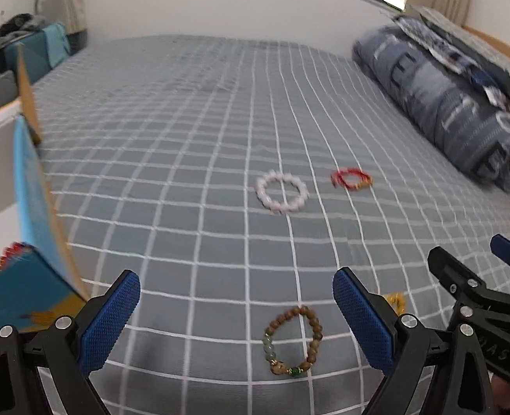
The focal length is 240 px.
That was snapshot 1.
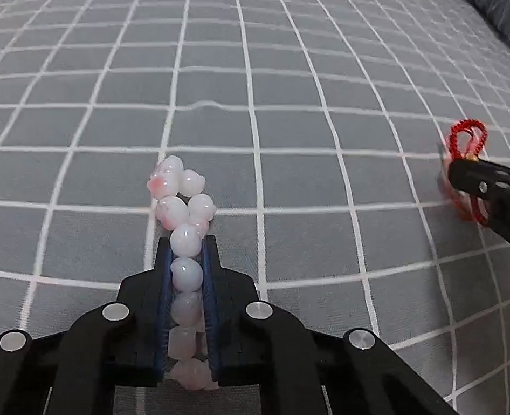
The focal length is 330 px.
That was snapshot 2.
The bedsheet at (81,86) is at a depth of 7.2 inches.
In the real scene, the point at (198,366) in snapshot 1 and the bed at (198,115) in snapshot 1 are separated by 17.2 inches, point to point.
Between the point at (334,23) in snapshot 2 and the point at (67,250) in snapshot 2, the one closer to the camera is the point at (67,250) in snapshot 2.
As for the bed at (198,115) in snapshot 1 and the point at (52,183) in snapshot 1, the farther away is the bed at (198,115) in snapshot 1.
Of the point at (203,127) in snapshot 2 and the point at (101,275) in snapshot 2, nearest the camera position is the point at (101,275) in snapshot 2.
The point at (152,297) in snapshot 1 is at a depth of 7.5 inches.
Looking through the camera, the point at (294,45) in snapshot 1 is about 37.4 inches away.
